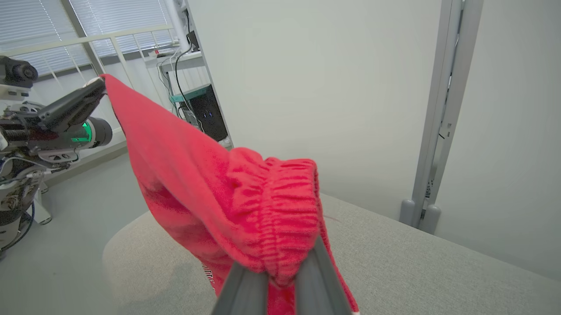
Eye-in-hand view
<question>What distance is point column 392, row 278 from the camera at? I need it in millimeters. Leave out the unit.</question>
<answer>351</answer>
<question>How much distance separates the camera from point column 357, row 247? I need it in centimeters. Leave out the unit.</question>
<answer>41.2</answer>
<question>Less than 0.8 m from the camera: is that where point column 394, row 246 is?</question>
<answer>Yep</answer>
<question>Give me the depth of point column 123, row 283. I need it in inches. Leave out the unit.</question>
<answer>17.8</answer>
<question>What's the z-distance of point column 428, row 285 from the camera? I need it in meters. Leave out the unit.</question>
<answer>0.333</answer>
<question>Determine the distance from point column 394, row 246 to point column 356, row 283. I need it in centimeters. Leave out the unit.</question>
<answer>11.7</answer>
